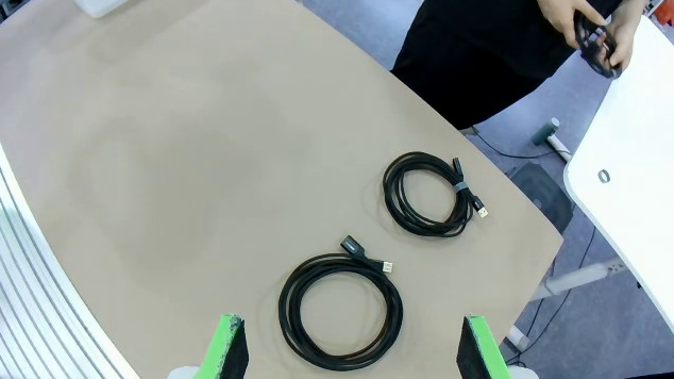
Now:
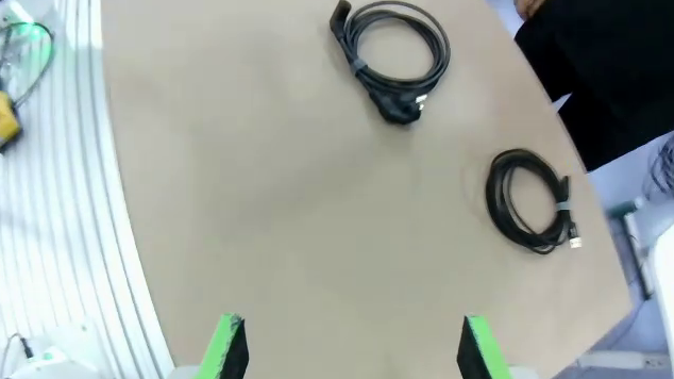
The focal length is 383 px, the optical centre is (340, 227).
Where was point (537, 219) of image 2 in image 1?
[440, 209]
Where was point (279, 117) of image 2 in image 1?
[195, 217]
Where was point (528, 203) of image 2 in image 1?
[427, 199]
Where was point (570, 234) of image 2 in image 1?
[476, 207]
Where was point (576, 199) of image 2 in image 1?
[472, 173]
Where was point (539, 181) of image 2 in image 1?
[431, 175]
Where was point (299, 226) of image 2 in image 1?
[246, 300]
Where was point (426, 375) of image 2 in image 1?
[395, 373]
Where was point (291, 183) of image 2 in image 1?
[226, 268]
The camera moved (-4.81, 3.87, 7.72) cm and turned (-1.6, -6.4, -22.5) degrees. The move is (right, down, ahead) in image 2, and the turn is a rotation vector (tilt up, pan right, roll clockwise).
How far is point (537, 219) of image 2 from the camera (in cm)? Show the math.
Same point in image 1: (440, 209)
Lens distortion: too large to triangulate
Depth: about 45.9 cm
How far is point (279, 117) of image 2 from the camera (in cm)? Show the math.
Same point in image 1: (195, 217)
Lens distortion: too large to triangulate
Depth: about 43.4 cm
